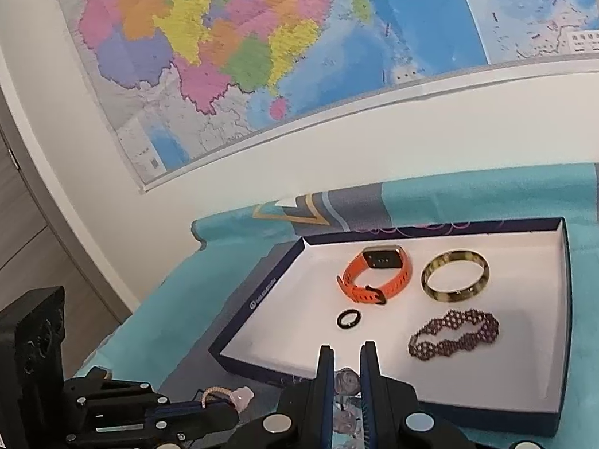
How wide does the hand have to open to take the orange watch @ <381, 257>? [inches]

2.7 inches.

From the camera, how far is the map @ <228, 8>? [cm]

35.7 centimeters.

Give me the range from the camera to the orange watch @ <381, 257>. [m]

0.351 meters.

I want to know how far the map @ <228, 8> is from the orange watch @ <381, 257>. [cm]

38.7 centimeters.

